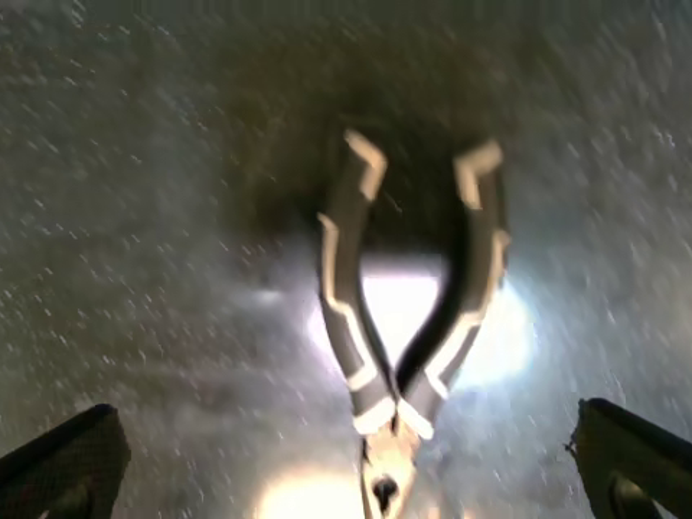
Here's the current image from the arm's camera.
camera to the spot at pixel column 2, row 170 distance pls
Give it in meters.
0.150 m

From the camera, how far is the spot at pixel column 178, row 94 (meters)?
0.143 m

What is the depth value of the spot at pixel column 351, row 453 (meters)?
0.176 m

